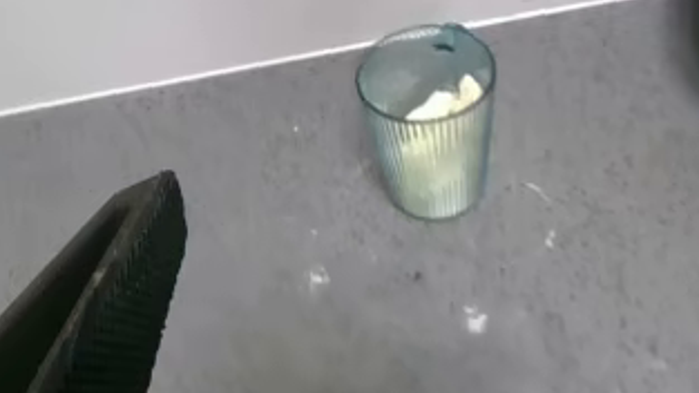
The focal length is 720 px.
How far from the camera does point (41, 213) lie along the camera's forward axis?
1.869ft

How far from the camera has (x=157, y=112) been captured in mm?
618

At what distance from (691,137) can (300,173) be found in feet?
0.940

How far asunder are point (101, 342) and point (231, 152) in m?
0.492

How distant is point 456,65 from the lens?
47.3cm

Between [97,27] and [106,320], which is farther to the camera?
[97,27]

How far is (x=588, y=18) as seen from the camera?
0.600 meters

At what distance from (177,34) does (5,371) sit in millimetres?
555

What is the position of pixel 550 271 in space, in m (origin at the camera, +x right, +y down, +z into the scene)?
(0.131, 0.049, 0.460)

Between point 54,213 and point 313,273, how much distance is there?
22.0cm

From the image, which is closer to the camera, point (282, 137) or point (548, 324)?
point (548, 324)

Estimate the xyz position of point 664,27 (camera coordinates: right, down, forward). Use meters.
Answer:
(0.257, -0.137, 0.579)

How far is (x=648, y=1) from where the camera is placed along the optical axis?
1.973 feet

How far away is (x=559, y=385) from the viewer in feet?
1.354

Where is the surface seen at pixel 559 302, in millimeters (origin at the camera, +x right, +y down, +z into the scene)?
(133, 67, 446)

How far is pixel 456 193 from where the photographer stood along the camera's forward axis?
480mm

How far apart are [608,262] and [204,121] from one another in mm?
337

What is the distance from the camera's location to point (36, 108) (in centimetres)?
64.8

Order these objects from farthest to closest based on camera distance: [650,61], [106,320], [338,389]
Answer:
[650,61], [338,389], [106,320]

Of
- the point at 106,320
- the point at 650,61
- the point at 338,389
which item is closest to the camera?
the point at 106,320

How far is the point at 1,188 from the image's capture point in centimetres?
59.3

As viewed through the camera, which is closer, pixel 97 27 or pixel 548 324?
pixel 548 324

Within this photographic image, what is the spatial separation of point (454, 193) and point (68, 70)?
1.162 feet
